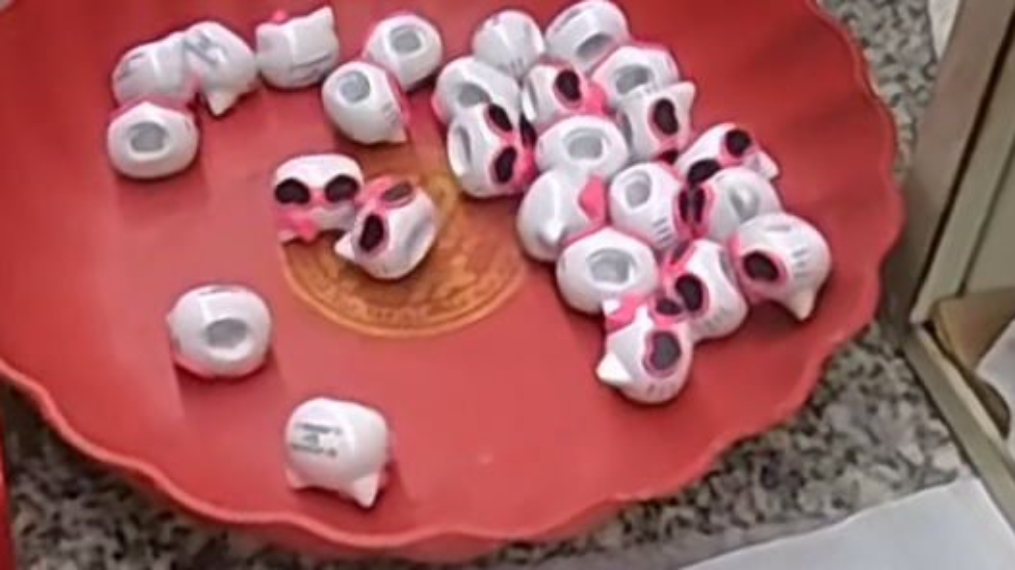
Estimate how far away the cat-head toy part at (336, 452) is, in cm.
34.9
